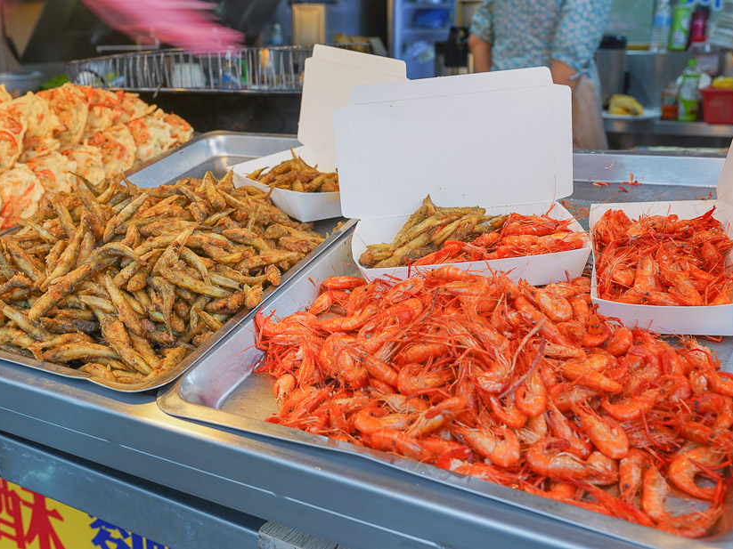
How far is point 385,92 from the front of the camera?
7.03 ft

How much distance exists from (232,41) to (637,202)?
4.95 m

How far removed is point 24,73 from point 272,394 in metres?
5.45

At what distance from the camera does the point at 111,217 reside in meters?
2.19

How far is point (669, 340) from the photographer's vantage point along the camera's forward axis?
1698 millimetres

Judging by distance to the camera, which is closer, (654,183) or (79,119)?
(654,183)

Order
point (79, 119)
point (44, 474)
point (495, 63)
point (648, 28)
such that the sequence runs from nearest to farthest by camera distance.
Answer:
1. point (44, 474)
2. point (79, 119)
3. point (495, 63)
4. point (648, 28)

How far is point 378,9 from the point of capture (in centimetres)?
859

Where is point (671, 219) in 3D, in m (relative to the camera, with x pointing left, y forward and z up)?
(-0.97, 2.10, 0.18)

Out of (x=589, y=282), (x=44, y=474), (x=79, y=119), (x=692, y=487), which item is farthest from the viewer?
(x=79, y=119)

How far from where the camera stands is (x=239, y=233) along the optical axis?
7.17ft

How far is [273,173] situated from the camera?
9.40 feet

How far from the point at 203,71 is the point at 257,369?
13.5 ft

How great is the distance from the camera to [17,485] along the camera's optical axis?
1763 millimetres

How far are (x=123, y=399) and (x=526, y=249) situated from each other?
1.19m

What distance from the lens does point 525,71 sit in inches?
85.9

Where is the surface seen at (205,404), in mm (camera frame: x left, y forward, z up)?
(401, 1578, -323)

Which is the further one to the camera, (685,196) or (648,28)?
(648,28)

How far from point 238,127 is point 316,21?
166 inches

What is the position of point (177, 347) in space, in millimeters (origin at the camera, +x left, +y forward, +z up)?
(541, 1814, -209)

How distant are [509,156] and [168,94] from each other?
276 centimetres

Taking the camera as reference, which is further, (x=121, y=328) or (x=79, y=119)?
(x=79, y=119)

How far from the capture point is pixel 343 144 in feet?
7.10
